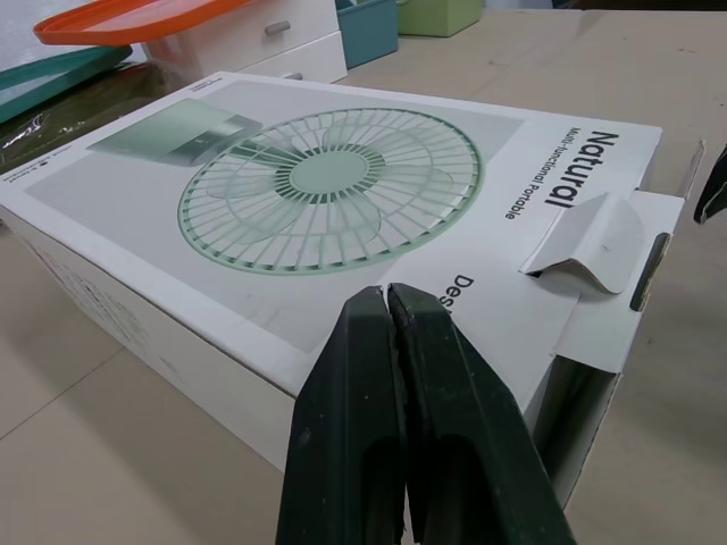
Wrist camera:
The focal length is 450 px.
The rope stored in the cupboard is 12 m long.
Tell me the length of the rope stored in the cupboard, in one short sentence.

The rope is 12 m long.

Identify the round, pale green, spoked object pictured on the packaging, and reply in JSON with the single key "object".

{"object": "fan"}

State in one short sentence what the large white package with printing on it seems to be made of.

It seems to be made of cardboard.

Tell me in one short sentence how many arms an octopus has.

An octopus has eight arms.

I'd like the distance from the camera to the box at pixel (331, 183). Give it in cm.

15.2 cm

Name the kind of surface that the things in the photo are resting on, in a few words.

A beige tabletop or floor

